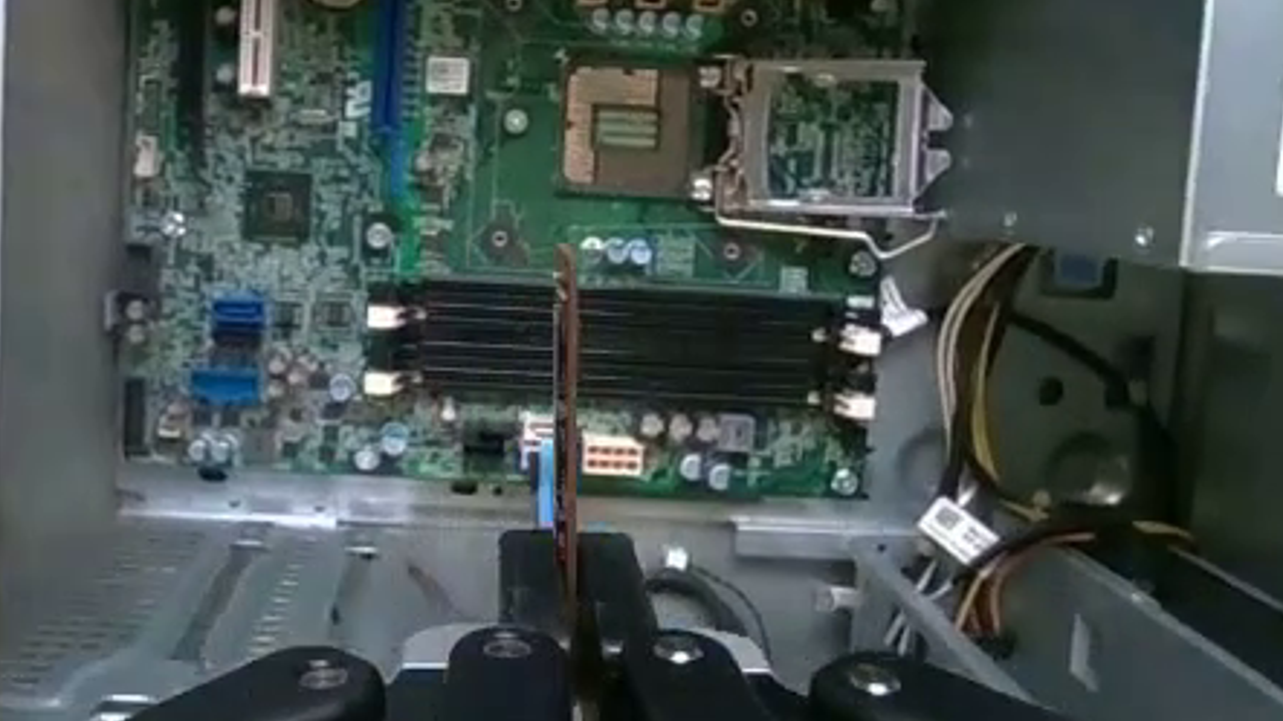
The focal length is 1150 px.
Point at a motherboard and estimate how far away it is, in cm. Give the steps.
Position in the image: (479, 13)
Endpoints: (130, 82), (911, 131)
Size in pixels = √((911 - 130)² + (131 - 82)²) = 783 px
Actual size ≈ 24.2 cm
Depth = focal length · actual size / size in pixels = 1150 · 24.2 / 783 = 35.5 cm
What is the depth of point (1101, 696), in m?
0.312
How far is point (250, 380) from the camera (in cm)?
36.8
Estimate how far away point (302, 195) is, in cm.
36.5
